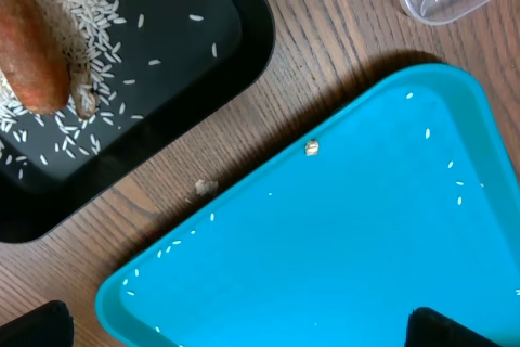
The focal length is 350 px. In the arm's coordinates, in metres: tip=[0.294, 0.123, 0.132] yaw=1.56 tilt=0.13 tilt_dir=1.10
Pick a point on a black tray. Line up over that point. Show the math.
Black tray: at (9, 207)
Going straight down, the gripper lands at: (212, 138)
Error right in the image ~ -0.122 m
Error up in the image ~ -0.032 m
Image right, in the arm's axes = (cos(yaw), sin(yaw)) = (cos(1.56), sin(1.56)) = (0.011, 1.000)
Image up, in the arm's axes = (-sin(yaw), cos(yaw)) = (-1.000, 0.011)
Move = error right * image right + error up * image up = -0.122 * (0.011, 1.000) + (-0.032) * (-1.000, 0.011) = (0.031, -0.122) m
Goal = tip + move = (0.294, 0.123) + (0.031, -0.122) = (0.325, 0.001) m
Length of the move = sqrt(0.031**2 + (-0.122)**2) = 0.126 m
Lined up before moving (within 0.02 m)? 0.126 >= 0.02, so no
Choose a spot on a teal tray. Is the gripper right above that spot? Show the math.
Teal tray: at (367, 231)
Going straight down, the gripper lands at: (212, 138)
Error right in the image ~ 0.114 m
Error up in the image ~ -0.076 m
Image right, in the arm's axes = (cos(yaw), sin(yaw)) = (cos(1.56), sin(1.56)) = (0.011, 1.000)
Image up, in the arm's axes = (-sin(yaw), cos(yaw)) = (-1.000, 0.011)
Move = error right * image right + error up * image up = 0.114 * (0.011, 1.000) + (-0.076) * (-1.000, 0.011) = (0.077, 0.113) m
Goal = tip + move = (0.294, 0.123) + (0.077, 0.113) = (0.371, 0.236) m
Length of the move = sqrt(0.077**2 + 0.113**2) = 0.137 m
Lined up (within 0.02 m)? 0.137 >= 0.02, so no
